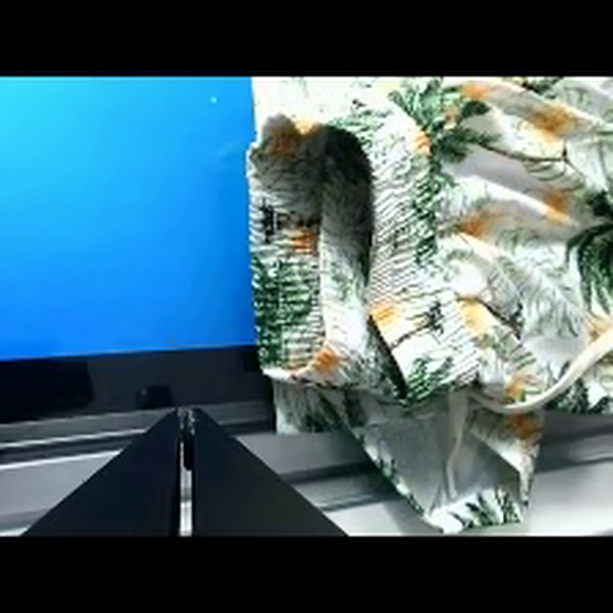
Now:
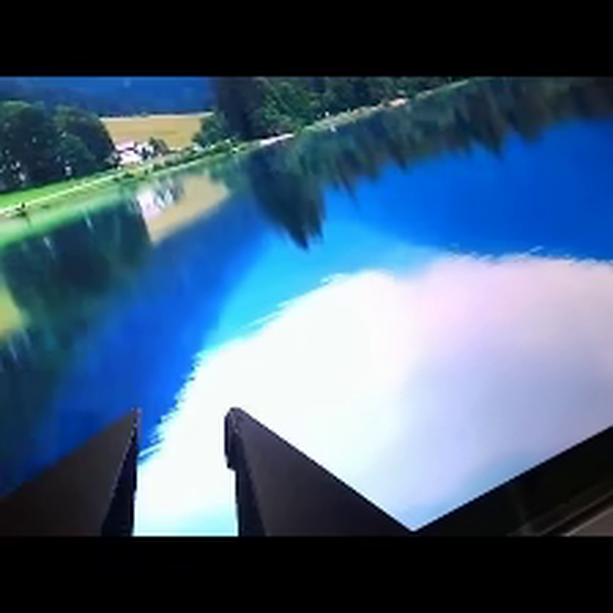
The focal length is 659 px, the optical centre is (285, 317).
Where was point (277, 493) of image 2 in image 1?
on the gripper
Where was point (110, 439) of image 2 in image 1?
on the gripper
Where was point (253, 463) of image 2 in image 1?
on the gripper
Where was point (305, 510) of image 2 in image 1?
on the gripper
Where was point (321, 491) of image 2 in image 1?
on the gripper
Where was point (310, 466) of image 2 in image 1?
on the gripper
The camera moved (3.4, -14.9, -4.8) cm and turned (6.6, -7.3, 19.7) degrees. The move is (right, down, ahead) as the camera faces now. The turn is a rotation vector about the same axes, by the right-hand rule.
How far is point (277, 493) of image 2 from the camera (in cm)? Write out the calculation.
In image 1: it moves with the camera, so can't triangulate
Depth by eye ≈ 11.5 cm
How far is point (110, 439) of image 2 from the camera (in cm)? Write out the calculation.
In image 1: it moves with the camera, so can't triangulate
Depth by eye ≈ 13.9 cm
